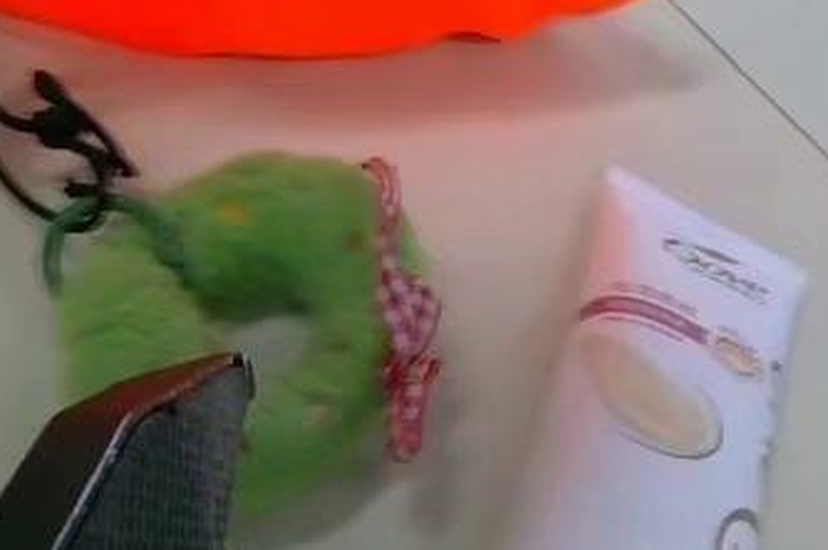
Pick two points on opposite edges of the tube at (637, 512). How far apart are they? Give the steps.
Real span ≈ 4.3 cm
Endpoints: (522, 486), (756, 539)
Apparent span = √((756 - 522)² + (539 - 486)²) = 240 px
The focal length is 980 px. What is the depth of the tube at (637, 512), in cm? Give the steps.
Depth = focal length × real span / apparent span = 980 × 4.3 / 240 = 17.6 cm
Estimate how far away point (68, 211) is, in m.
0.166
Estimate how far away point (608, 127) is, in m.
0.285
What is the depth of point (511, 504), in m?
0.175
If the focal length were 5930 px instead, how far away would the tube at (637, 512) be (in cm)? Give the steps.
Depth = focal length × real span / apparent span = 5930 × 4.3 / 240 = 106.2 cm
